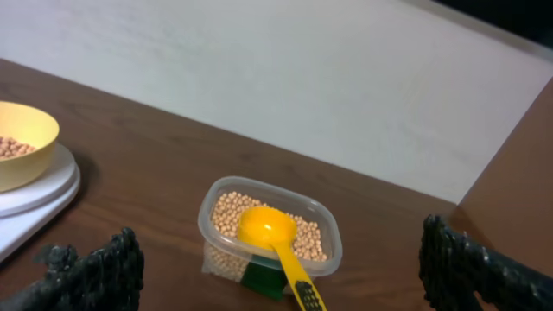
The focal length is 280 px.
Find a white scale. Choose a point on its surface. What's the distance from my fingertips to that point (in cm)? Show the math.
Where the fingertips would meet: pixel (273, 256), depth ≈ 9.5 cm
White scale: pixel (31, 203), depth ≈ 27.3 cm
Forward = object depth - fingertip depth = 27.3 - 9.5 = 17.8 cm
Right of the fingertips ≈ -23.8 cm
Down from the fingertips ≈ 1.4 cm
Total distance = sqrt(forward^2 + right^2 + down^2) = sqrt(17.8^2 + (-23.8)^2 + 1.4^2) = 29.8 cm
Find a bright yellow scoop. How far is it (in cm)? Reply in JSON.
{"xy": [265, 227], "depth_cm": 32.1}
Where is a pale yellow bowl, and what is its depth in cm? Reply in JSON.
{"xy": [29, 125], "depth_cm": 32.1}
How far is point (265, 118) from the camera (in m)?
0.627
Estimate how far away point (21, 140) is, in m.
0.322
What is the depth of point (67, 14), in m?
0.533
